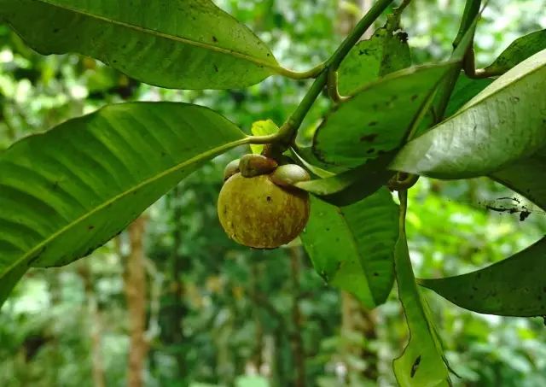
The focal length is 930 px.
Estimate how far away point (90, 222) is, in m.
0.578
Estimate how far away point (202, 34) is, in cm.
59.9
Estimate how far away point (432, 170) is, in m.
0.457
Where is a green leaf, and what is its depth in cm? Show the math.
Location: (421, 329)
Endpoints: (402, 223), (426, 385)
Span in the image = sqrt((426 - 402)^2 + (385 - 223)^2) = 164 px
Actual span ≈ 10.1 cm
Distance from the camera = focal length * actual span / span in the image = 930 * 10.1 / 164 = 57.3 cm
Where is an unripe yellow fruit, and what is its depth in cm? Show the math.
Location: (262, 211)
Endpoints: (218, 202), (306, 220)
Span in the image = sqrt((306 - 218)^2 + (220 - 202)^2) = 90 px
Actual span ≈ 5.5 cm
Distance from the camera = focal length * actual span / span in the image = 930 * 5.5 / 90 = 56.8 cm
